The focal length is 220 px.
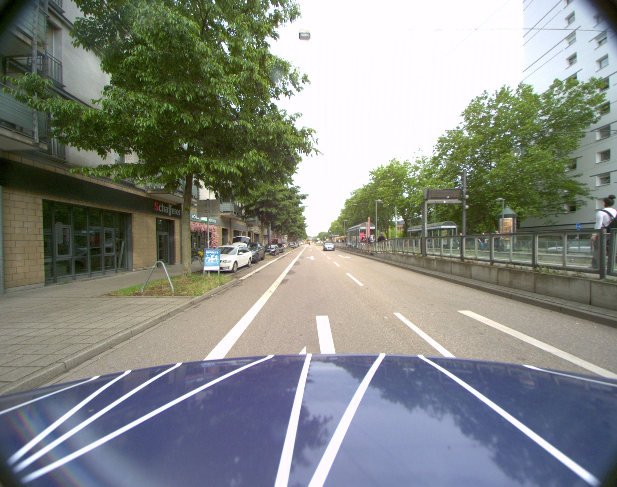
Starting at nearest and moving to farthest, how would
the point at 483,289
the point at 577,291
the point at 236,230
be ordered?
1. the point at 577,291
2. the point at 483,289
3. the point at 236,230

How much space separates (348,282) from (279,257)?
1662cm

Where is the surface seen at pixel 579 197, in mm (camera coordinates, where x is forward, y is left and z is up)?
(24577, -30599, 5434)

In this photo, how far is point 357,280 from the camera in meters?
9.22

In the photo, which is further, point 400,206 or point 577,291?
point 400,206

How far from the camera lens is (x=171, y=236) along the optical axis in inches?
565

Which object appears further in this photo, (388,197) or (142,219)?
(388,197)

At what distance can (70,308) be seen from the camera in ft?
17.9

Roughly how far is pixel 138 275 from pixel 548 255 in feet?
77.8

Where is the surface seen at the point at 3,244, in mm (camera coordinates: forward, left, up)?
(6356, 8981, 52)

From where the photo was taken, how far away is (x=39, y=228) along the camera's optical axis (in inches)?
282

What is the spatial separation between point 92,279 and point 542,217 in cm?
4973

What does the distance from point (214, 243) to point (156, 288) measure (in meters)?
13.3

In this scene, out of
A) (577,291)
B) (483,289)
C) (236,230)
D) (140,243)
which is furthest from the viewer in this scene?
(236,230)

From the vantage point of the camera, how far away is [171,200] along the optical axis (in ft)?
42.8

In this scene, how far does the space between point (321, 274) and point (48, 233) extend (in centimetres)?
1066

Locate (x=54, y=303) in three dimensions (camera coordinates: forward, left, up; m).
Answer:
(5.87, 6.92, -1.57)

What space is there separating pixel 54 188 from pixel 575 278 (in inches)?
583

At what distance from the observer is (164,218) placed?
43.8 ft

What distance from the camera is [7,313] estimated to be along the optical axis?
16.6ft

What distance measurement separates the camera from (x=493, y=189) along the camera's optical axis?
28.0 m

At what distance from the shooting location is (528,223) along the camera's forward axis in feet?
112

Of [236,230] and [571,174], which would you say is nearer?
[236,230]
